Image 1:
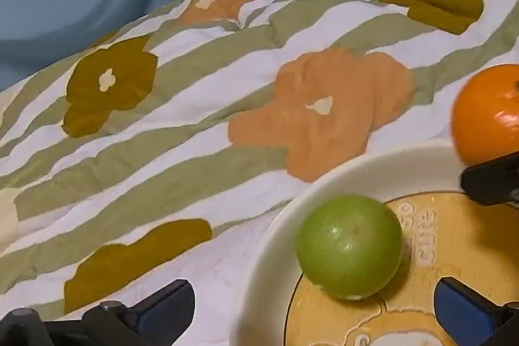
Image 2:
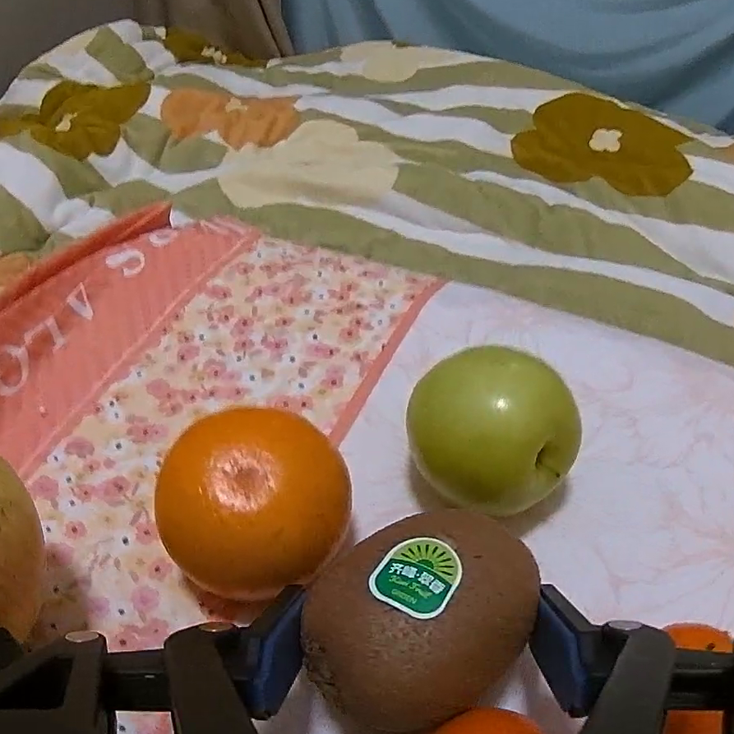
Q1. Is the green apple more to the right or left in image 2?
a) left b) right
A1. b

